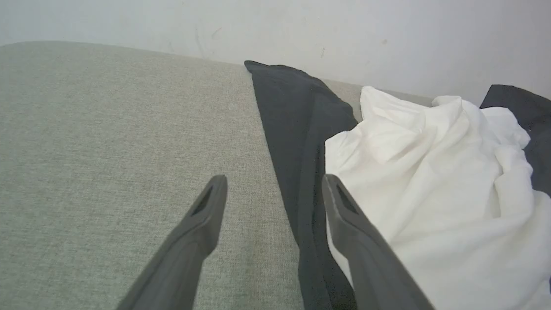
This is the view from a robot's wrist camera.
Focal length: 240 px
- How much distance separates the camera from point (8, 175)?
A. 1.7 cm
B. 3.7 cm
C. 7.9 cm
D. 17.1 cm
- D. 17.1 cm
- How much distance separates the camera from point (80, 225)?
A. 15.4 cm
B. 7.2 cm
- A. 15.4 cm
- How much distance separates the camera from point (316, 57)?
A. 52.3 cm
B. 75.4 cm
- A. 52.3 cm
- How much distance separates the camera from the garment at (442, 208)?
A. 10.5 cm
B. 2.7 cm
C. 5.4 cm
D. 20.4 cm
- D. 20.4 cm
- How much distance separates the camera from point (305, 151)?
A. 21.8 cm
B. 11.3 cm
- A. 21.8 cm
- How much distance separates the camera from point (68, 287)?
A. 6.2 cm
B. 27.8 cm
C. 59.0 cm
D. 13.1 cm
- D. 13.1 cm
